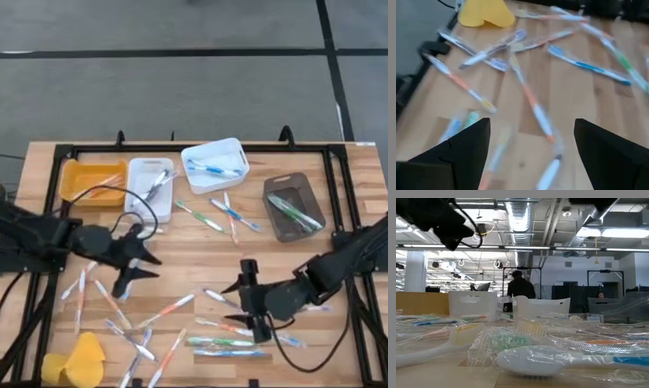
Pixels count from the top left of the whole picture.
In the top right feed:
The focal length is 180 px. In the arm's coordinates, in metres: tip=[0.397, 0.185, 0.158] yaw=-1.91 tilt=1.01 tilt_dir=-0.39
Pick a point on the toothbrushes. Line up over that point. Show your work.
Toothbrushes: at (540, 116)
Going straight down, the gripper lands at: (512, 184)
Error right in the picture ≈ 0.043 m
Error up in the picture ≈ 0.102 m
Picture right, in the arm's axes = (cos(yaw), sin(yaw)) = (cos(-1.91), sin(-1.91)) = (-0.333, -0.943)
Picture up, in the arm's axes = (-sin(yaw), cos(yaw)) = (0.943, -0.333)
Move = error right × picture right + error up × picture up = 0.043 × (-0.333, -0.943) + 0.102 × (0.943, -0.333) = (0.082, -0.075) m
Goal = tip + move = (0.397, 0.185) + (0.082, -0.075) = (0.479, 0.110) m
Distance to move = √(0.082² + (-0.075)²) = 0.111 m
Already lined up (within 0.02 m)? 0.111 ≥ 0.02, so no
